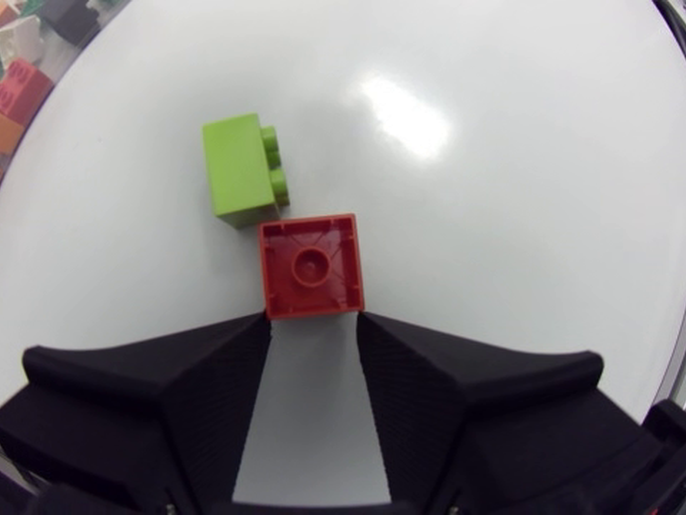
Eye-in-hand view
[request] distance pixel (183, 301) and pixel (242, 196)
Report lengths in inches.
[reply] Looks like 2.2 in.
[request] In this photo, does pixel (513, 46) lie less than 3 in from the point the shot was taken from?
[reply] Nope.
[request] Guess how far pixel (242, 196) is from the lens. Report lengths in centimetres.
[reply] That's 9.2 cm.
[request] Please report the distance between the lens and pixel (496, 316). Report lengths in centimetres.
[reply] Roughly 13.4 cm.
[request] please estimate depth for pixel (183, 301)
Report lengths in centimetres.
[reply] It's 11.8 cm away.
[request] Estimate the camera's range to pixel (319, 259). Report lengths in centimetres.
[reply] It's roughly 10.2 cm from the lens.
